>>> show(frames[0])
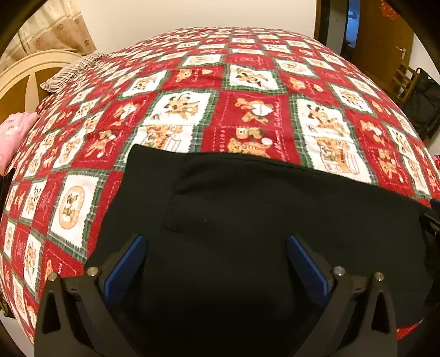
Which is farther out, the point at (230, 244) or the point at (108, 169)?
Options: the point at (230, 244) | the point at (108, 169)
the point at (108, 169)

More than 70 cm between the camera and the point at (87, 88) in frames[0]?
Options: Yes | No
No

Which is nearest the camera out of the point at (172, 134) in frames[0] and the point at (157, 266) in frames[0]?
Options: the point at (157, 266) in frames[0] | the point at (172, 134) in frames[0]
the point at (157, 266) in frames[0]

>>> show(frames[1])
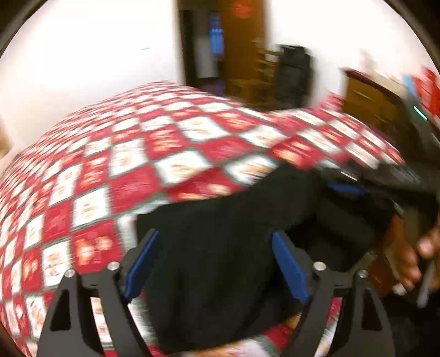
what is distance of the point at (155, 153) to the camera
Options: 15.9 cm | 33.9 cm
33.9 cm

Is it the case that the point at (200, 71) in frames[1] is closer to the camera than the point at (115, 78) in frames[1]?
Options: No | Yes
No

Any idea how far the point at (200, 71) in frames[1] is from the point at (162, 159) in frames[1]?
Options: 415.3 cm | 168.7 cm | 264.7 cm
415.3 cm

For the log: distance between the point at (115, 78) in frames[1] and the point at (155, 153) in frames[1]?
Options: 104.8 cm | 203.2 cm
203.2 cm

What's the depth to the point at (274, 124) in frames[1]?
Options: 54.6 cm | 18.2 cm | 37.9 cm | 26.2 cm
37.9 cm

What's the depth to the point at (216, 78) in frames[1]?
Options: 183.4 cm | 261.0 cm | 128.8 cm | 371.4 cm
371.4 cm

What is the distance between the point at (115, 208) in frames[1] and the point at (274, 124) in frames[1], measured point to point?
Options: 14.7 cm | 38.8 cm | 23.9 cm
38.8 cm

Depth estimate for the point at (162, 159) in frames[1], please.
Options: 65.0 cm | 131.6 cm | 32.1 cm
32.1 cm

